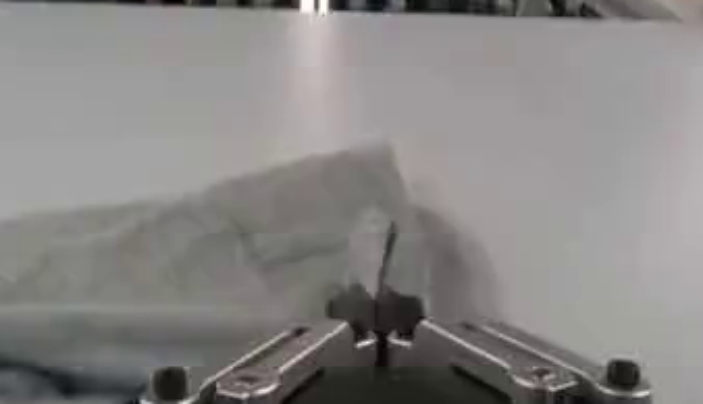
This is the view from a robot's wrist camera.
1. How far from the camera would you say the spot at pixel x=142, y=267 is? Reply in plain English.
The depth is 27.7 cm.
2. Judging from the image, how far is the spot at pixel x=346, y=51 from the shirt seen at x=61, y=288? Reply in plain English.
Just about 29.9 cm.
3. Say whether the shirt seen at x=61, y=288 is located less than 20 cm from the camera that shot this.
no
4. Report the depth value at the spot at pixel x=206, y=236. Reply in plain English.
Its depth is about 28.9 cm.
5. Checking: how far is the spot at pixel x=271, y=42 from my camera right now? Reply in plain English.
About 51.2 cm.
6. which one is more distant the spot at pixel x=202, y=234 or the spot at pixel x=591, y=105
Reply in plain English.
The more distant is the spot at pixel x=591, y=105.
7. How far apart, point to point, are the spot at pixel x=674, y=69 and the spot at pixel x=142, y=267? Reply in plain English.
I'd say 43.4 cm.
